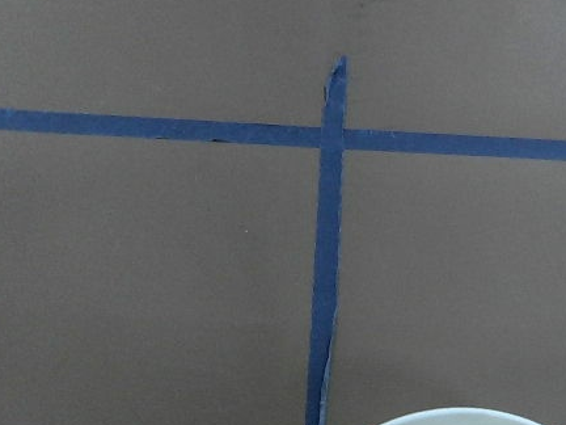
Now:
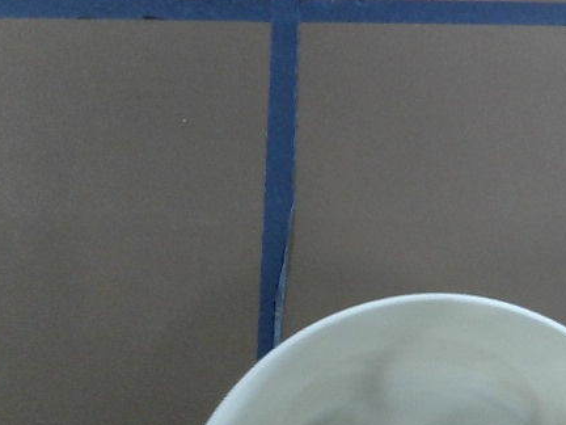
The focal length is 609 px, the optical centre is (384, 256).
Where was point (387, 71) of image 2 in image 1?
[416, 194]
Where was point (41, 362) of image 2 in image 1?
out of view
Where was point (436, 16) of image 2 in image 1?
[458, 148]
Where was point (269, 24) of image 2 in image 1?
[318, 150]
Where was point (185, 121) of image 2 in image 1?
[246, 232]
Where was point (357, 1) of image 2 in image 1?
[391, 133]
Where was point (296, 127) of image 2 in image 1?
[340, 241]
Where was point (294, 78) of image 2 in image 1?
[338, 197]
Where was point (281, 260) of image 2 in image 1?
[325, 356]
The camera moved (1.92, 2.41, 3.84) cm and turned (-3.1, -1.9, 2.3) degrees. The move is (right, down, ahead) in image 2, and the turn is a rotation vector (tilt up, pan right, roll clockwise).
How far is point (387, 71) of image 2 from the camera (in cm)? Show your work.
Match in image 1: (416, 194)
Lens distortion: small
Without the rotation = (416, 194) rotated by (3.1, 1.9, -2.3) degrees = (433, 159)
Parallax in y = 159 − 71 = 88 px
Pixels from centre = 159 − 256 = -97 px
Depth = (focal length × move down − pixels from centre × move ahead) / parallax = (609 × 2.41 − (-97) × 3.84) / 88 = (1467.69 − (-372.48)) / 88 = 1840.17 / 88 = 20.9 cm
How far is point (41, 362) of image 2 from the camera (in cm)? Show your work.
Match in image 1: out of view, so can't triangulate
Depth by eye ≈ 17.9 cm
